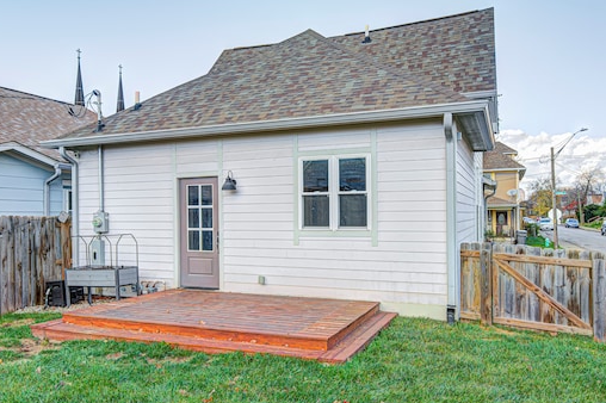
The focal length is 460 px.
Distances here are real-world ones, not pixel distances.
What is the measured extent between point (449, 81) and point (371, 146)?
3.75 meters

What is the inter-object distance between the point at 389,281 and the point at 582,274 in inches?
93.7

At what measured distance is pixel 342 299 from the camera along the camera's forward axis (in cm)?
677

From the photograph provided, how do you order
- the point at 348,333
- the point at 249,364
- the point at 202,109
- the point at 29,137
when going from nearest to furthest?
1. the point at 249,364
2. the point at 348,333
3. the point at 202,109
4. the point at 29,137

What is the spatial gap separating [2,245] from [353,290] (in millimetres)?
5545

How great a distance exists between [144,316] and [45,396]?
7.26 feet

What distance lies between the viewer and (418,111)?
20.1ft

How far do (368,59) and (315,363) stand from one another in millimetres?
6175

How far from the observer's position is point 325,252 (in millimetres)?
6913

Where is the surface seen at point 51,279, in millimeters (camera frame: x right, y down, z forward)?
(-4444, 1382, 7912)

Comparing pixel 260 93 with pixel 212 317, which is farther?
pixel 260 93

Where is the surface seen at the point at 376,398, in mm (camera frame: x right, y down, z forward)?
(555, 1497, 3442)

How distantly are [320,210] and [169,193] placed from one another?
2.74 metres

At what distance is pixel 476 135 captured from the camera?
302 inches

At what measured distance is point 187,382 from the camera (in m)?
3.75

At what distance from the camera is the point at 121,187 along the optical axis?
825 centimetres

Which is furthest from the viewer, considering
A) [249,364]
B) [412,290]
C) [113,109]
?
[113,109]

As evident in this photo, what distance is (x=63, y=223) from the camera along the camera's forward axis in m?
8.27

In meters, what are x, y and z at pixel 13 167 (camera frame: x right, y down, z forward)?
(-6.33, -0.74, 9.83)

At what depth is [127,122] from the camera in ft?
27.5

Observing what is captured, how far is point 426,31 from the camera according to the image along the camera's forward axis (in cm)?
1150

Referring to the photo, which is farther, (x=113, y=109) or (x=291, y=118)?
(x=113, y=109)
